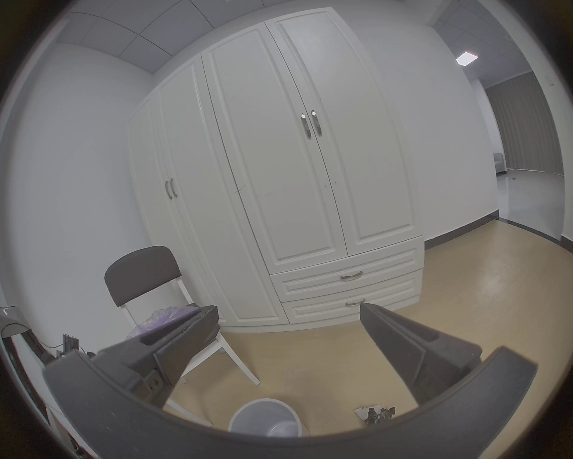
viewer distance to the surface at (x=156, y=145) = 68 centimeters.
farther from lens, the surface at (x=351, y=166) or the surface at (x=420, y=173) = The surface at (x=420, y=173).
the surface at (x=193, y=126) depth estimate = 63 centimeters.
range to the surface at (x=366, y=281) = 70 centimeters.
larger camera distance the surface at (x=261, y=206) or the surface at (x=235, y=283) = The surface at (x=235, y=283).
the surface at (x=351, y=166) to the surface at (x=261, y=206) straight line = 42 centimeters.
